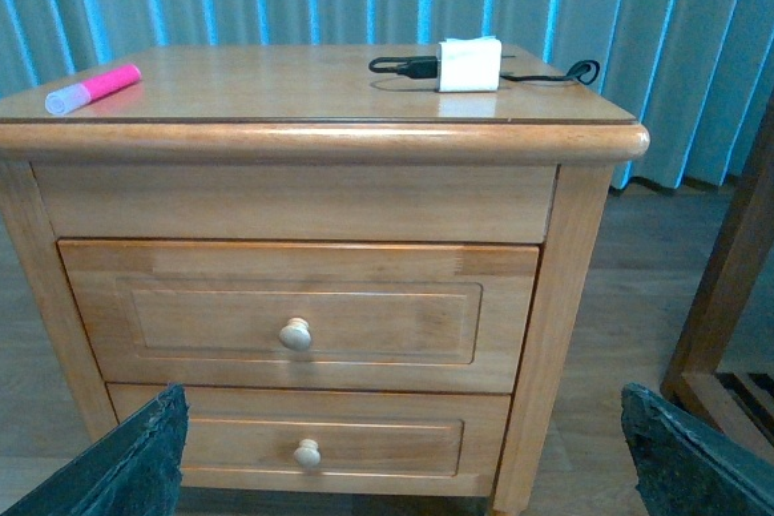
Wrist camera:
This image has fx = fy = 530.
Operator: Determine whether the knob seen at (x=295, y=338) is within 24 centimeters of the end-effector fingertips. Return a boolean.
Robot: False
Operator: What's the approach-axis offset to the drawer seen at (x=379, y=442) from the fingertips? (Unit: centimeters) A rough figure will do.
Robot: 29 centimeters.
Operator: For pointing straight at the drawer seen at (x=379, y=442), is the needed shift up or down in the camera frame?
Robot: Down.
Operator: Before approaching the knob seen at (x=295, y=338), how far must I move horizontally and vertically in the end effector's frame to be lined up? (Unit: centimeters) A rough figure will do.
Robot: 5 centimeters to the left / 18 centimeters down.
